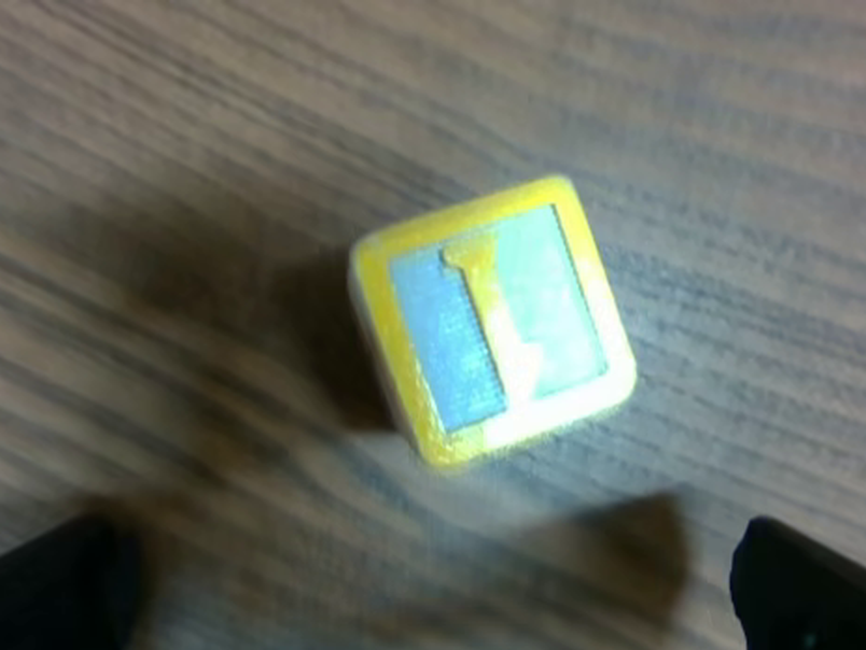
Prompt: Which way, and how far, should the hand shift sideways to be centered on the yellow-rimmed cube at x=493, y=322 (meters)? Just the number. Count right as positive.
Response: +0.011

